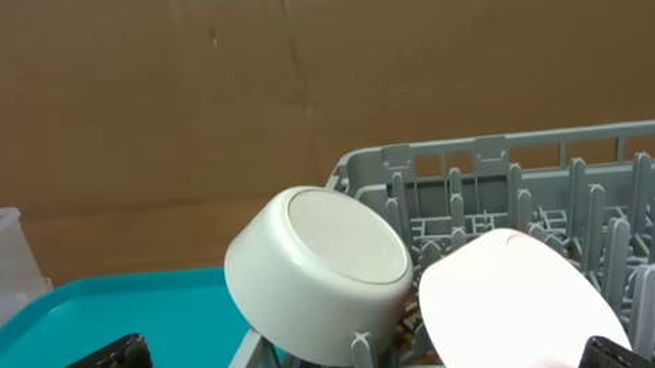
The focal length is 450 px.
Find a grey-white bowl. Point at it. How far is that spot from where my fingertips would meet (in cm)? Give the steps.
Where the fingertips would meet: at (362, 359), depth ≈ 9.5 cm
Grey-white bowl: at (319, 273), depth ≈ 23.0 cm
Ahead = object depth − fingertip depth = 23.0 − 9.5 = 13.5 cm
Right of the fingertips ≈ -2.2 cm
Down from the fingertips ≈ 0.5 cm
Straight-line distance = √(ahead² + right² + down²) = √(13.5² + (-2.2)² + 0.5²) = 13.7 cm
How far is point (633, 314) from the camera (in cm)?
25.7
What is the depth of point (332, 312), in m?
0.23
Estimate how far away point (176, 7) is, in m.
0.55
